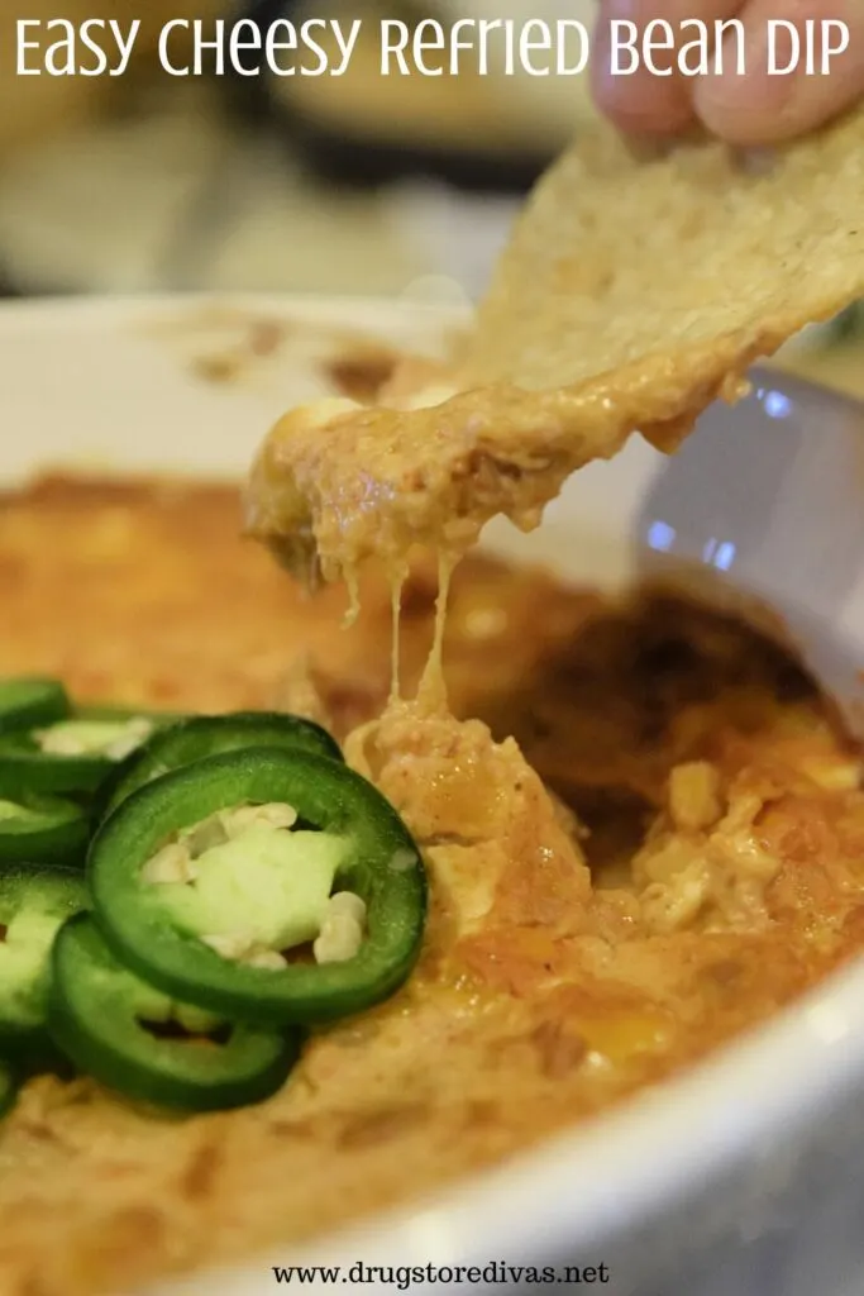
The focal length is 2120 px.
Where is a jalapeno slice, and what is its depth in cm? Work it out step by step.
Location: (262, 887)
Endpoints: (89, 859), (425, 911)
Span in the image = sqrt((425 - 89)^2 + (911 - 859)^2) = 340 px
Physical span: about 2.9 cm
Distance from the camera = focal length * physical span / span in the image = 2120 * 2.9 / 340 = 18.1 cm
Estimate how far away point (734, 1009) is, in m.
0.171
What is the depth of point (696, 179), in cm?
22.3
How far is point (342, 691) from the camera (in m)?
0.238
